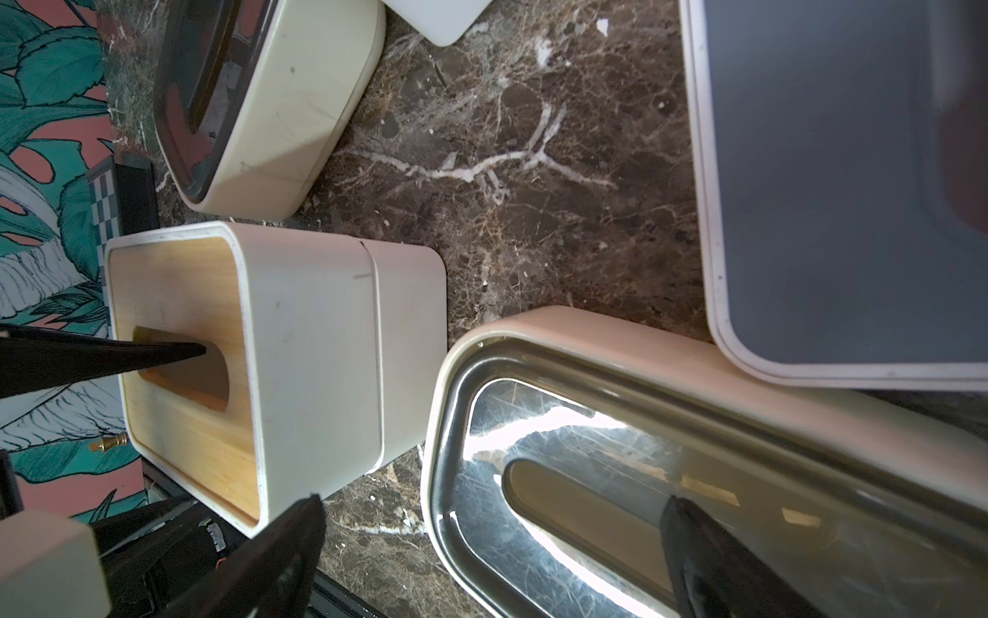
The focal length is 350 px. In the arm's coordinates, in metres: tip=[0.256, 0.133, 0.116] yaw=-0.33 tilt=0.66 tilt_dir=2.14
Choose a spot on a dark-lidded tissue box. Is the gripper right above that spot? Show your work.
Dark-lidded tissue box: at (615, 428)
Spot straight below the gripper: (547, 456)
Offset right in the picture ~ 0.024 m
Offset up in the picture ~ 0.016 m
Picture right, in the arm's axes = (cos(yaw), sin(yaw)) = (cos(-0.33), sin(-0.33)) = (0.946, -0.324)
Picture up, in the arm's axes = (-sin(yaw), cos(yaw)) = (0.324, 0.946)
Move = offset right * picture right + offset up * picture up = 0.024 * (0.946, -0.324) + 0.016 * (0.324, 0.946) = (0.028, 0.007) m
Goal = tip + move = (0.256, 0.133) + (0.028, 0.007) = (0.284, 0.140) m
Distance to move = sqrt(0.028**2 + 0.007**2) = 0.029 m
Lined up (within 0.02 m)? 0.029 >= 0.02, so no
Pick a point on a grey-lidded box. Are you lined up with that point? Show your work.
Grey-lidded box: at (854, 187)
Spot straight below the gripper: (547, 456)
Offset right in the picture ~ 0.079 m
Offset up in the picture ~ 0.082 m
Picture right, in the arm's axes = (cos(yaw), sin(yaw)) = (cos(-0.33), sin(-0.33)) = (0.946, -0.324)
Picture up, in the arm's axes = (-sin(yaw), cos(yaw)) = (0.324, 0.946)
Move = offset right * picture right + offset up * picture up = 0.079 * (0.946, -0.324) + 0.082 * (0.324, 0.946) = (0.101, 0.052) m
Goal = tip + move = (0.256, 0.133) + (0.101, 0.052) = (0.357, 0.185) m
Distance to move = sqrt(0.101**2 + 0.052**2) = 0.114 m
Lined up (within 0.02 m)? 0.114 >= 0.02, so no
